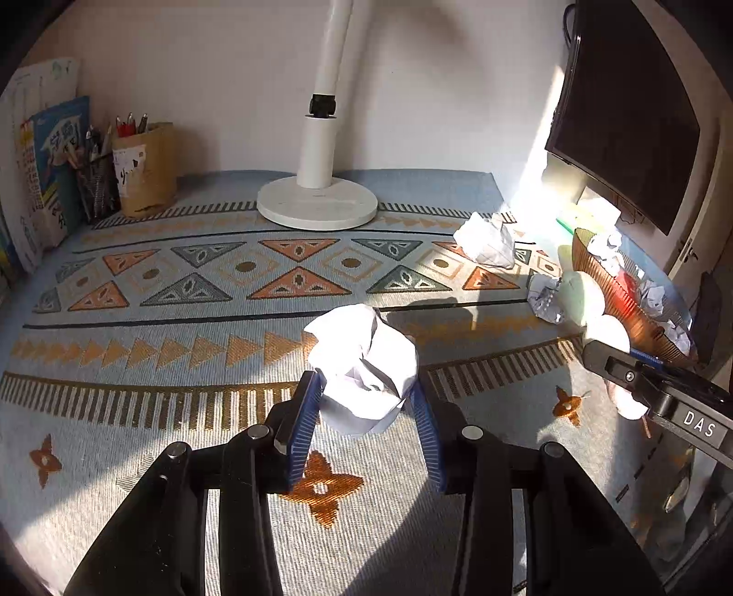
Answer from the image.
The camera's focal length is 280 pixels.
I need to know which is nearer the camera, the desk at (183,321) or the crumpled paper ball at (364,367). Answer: crumpled paper ball
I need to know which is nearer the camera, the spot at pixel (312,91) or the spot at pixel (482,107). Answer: spot at pixel (312,91)
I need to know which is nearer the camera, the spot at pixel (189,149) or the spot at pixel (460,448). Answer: spot at pixel (460,448)
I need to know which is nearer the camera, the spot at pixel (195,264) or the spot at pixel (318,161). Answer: spot at pixel (195,264)
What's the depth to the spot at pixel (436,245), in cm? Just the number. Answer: 32.0
